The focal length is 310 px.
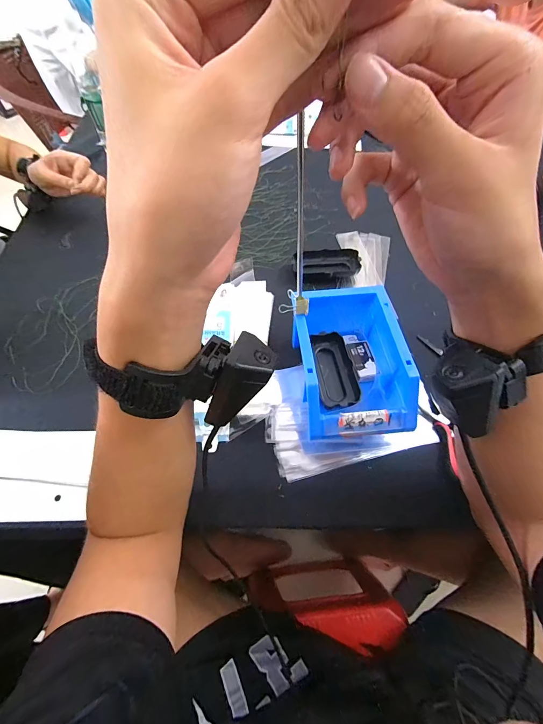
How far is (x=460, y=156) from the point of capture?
124 millimetres

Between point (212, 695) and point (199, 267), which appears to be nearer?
point (199, 267)

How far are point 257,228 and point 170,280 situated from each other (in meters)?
0.513

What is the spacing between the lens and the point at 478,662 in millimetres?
437

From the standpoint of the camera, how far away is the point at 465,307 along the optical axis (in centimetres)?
19.8

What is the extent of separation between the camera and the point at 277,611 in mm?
550

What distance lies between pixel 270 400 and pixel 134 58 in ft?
1.373

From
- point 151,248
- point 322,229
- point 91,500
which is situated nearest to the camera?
point 151,248

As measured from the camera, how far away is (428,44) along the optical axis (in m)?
0.124

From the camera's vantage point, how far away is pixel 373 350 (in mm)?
418

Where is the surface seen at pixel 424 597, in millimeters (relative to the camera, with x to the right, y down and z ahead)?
(514, 790, 1035)

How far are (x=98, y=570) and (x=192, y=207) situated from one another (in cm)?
26.2

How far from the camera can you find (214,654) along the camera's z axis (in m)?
0.459

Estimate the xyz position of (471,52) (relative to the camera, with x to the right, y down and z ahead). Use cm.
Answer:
(8.1, -12.6, 12.5)

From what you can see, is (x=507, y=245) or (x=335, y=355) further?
(x=335, y=355)

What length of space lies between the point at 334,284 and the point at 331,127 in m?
0.403

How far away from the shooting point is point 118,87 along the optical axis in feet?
0.339

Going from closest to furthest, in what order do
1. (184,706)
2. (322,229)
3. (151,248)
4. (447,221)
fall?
(151,248) < (447,221) < (184,706) < (322,229)

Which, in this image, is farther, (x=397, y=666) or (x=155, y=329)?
(x=397, y=666)

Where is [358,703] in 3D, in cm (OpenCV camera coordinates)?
(11.7, 45.7, 41.2)

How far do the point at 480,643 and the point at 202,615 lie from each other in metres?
0.429

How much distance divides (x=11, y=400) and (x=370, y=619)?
2.281 ft

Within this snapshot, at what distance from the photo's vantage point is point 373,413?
35.2cm
